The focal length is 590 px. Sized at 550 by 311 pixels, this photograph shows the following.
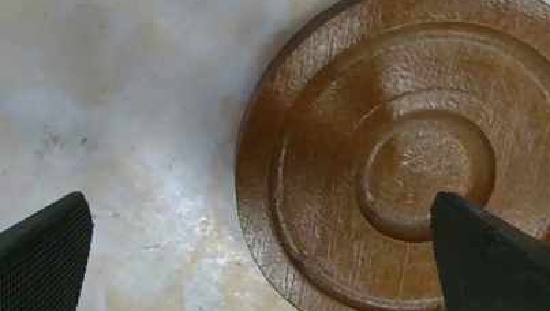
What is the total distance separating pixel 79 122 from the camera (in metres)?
0.163

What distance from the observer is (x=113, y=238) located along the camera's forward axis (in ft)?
0.579

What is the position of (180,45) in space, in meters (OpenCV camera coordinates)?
(-0.025, -0.030, 0.158)

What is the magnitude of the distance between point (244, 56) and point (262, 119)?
18 millimetres

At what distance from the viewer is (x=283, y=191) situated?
0.166 m

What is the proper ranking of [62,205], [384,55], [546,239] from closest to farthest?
[62,205]
[384,55]
[546,239]

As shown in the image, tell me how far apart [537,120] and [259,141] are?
77 mm

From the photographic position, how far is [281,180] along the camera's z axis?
0.165m

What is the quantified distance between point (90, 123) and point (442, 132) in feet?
0.323

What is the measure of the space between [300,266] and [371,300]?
0.025m

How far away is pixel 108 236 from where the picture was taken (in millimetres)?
176

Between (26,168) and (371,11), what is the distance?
0.346ft

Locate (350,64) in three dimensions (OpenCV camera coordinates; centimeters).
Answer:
(2.0, -2.4, 15.4)

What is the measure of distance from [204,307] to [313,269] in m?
0.039

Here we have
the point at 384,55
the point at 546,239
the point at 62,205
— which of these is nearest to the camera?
the point at 62,205

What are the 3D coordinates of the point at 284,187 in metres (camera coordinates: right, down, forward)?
(0.003, 0.009, 0.166)

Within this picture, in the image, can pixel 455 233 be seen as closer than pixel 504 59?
Yes

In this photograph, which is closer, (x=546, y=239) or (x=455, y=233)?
(x=455, y=233)

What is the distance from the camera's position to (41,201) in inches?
6.72

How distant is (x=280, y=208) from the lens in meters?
0.168

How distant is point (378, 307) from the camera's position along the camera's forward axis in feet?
0.593

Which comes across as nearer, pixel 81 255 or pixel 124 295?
pixel 81 255

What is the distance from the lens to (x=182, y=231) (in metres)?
0.178
